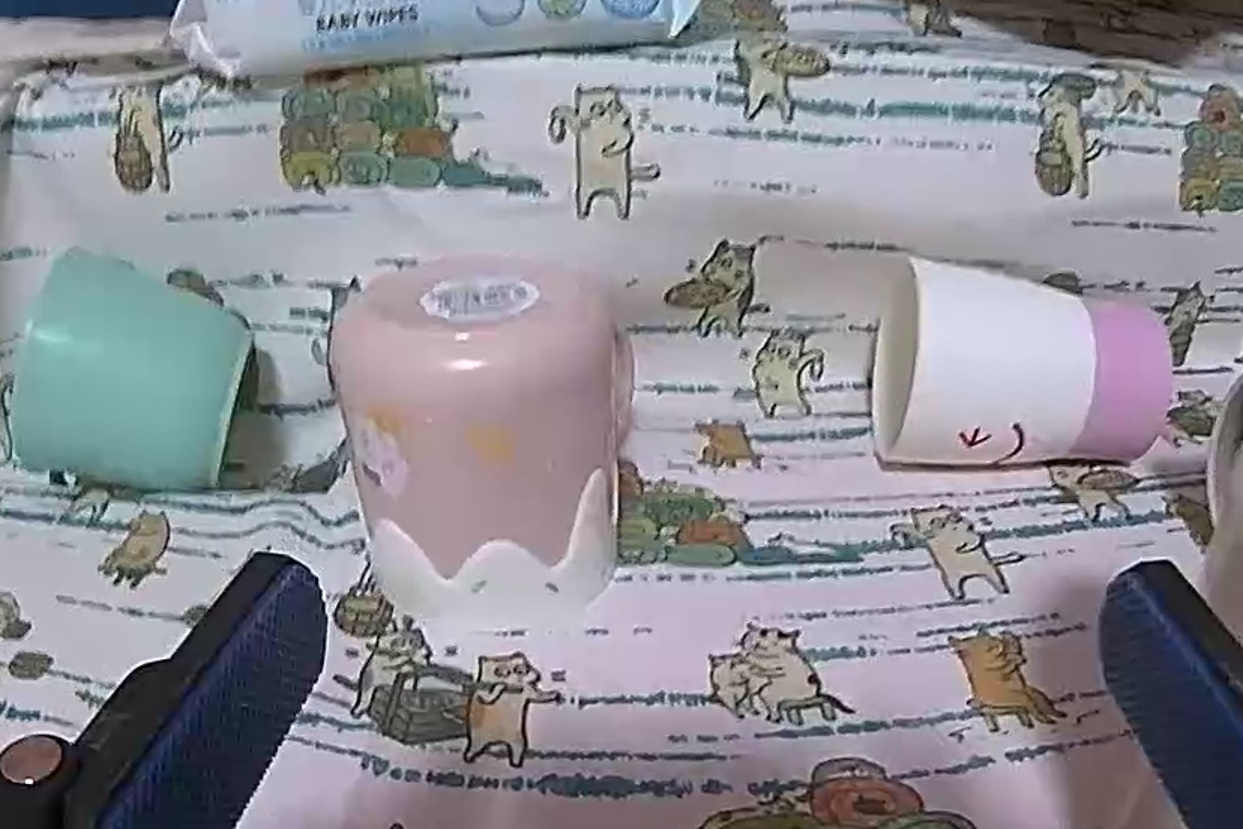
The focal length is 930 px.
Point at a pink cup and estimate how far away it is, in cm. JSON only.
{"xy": [481, 373], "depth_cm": 23.4}
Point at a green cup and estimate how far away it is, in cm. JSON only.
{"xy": [129, 367], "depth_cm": 30.1}
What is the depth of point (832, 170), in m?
0.365
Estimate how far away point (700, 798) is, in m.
0.201
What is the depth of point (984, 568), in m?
0.289
